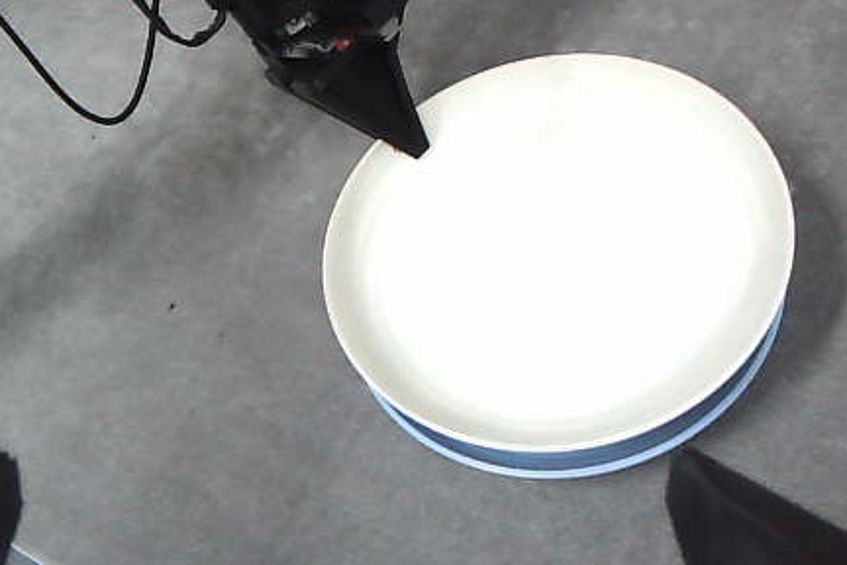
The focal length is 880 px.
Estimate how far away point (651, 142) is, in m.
0.43
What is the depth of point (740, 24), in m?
0.48
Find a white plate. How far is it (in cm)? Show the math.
Position in the image: (551, 283)
Endpoints: (324, 253), (791, 253)
Size in the image = 791 − 324 = 467 px
Physical size ≈ 21.0 cm
Distance from the camera = focal length × physical size ÷ size in the image = 880 × 21.0 ÷ 467 = 39.6 cm
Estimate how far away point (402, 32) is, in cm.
57.3
